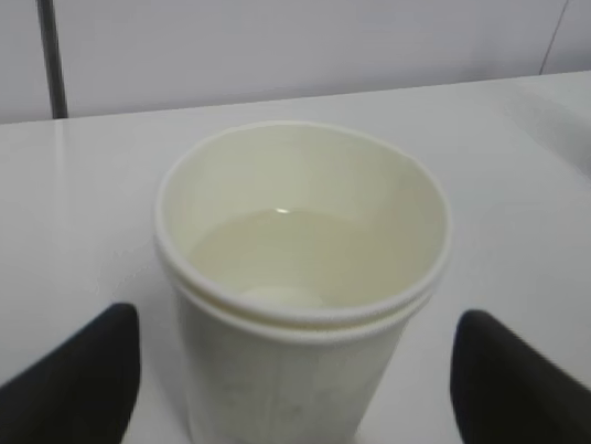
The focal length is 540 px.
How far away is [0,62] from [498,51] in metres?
0.36

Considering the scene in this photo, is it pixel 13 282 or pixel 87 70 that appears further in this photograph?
pixel 87 70

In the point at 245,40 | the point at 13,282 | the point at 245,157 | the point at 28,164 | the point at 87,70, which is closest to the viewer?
the point at 245,157

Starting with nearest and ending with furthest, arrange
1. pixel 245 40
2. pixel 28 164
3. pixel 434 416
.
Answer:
pixel 434 416, pixel 28 164, pixel 245 40

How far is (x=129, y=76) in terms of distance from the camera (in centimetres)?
31.5

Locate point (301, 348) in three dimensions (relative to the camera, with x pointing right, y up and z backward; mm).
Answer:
(1, -24, -103)

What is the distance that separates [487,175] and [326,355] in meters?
0.24

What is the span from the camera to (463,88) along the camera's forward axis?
0.42 meters

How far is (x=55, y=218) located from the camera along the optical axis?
0.24 m

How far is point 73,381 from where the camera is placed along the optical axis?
8.3 centimetres

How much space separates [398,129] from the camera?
0.35 m

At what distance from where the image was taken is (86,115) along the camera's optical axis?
1.046 ft

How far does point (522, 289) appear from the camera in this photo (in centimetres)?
24.1

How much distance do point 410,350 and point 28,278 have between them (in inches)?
5.83

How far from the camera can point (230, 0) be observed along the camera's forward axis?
31.3 centimetres

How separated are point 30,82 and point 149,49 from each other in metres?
0.07

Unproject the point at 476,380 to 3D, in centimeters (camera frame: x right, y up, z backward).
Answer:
(3.3, -2.9, -10.2)

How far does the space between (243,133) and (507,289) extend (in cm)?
14.9

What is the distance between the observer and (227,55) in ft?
1.10

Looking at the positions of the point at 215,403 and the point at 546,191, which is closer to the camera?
the point at 215,403

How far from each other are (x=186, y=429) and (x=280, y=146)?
0.09 meters

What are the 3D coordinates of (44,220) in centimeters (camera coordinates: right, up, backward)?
(-11.0, 0.1, -23.9)

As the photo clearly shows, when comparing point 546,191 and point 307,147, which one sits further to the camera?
point 546,191
